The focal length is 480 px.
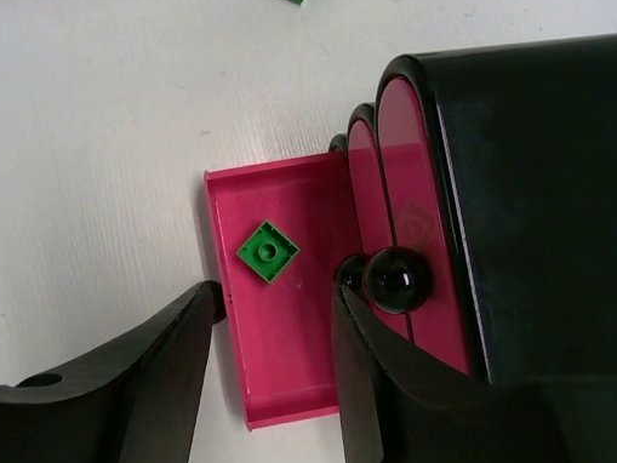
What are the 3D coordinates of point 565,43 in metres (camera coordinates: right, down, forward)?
(0.110, -0.081, 0.208)

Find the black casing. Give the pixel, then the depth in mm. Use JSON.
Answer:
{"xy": [558, 188], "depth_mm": 193}

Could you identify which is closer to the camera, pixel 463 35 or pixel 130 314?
pixel 130 314

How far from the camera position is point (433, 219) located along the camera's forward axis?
0.642ft

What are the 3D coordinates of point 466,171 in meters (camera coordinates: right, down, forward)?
(0.061, -0.023, 0.187)

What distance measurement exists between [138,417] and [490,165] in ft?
0.526

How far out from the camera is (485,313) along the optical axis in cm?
18.2

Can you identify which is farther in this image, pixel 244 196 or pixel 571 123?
pixel 244 196

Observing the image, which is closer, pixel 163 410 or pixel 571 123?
pixel 163 410

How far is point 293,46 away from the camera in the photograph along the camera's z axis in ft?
1.232

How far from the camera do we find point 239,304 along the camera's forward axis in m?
0.337

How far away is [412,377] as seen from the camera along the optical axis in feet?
0.260

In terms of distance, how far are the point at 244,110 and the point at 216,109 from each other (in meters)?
0.021

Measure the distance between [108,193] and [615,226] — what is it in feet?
1.007

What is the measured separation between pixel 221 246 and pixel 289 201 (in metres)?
0.059

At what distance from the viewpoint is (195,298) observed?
0.128 metres

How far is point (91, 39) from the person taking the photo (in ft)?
1.146

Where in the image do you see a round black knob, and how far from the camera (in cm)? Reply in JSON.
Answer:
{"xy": [399, 281], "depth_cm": 20.4}

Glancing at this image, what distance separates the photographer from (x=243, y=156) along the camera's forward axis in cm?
35.9
